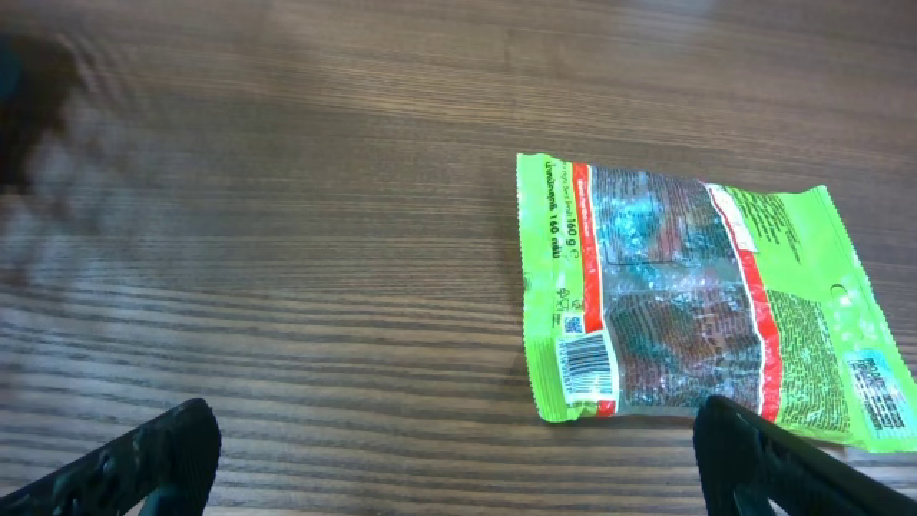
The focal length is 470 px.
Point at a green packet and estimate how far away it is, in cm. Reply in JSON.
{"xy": [698, 291], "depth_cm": 21.2}
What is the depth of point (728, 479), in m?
0.080
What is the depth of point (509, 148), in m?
0.277
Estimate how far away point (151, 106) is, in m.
0.250
